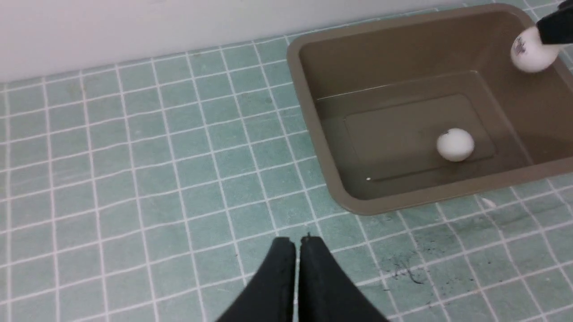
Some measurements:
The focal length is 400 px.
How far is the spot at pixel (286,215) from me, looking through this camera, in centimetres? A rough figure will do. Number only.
46
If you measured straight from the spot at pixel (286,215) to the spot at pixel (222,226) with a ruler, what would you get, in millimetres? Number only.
74
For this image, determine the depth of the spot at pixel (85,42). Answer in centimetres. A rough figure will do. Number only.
52
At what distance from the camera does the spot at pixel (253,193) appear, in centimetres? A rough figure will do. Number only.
48
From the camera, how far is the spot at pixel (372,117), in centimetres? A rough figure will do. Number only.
53
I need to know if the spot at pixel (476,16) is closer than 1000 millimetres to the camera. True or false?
true
